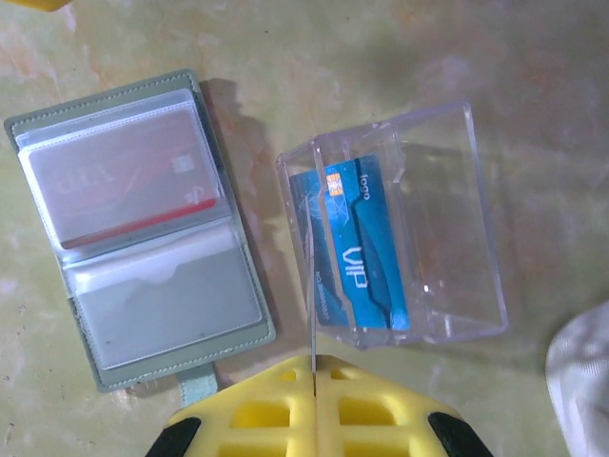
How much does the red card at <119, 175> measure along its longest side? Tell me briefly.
It measures roughly 3.5 inches.

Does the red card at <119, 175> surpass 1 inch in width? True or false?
true

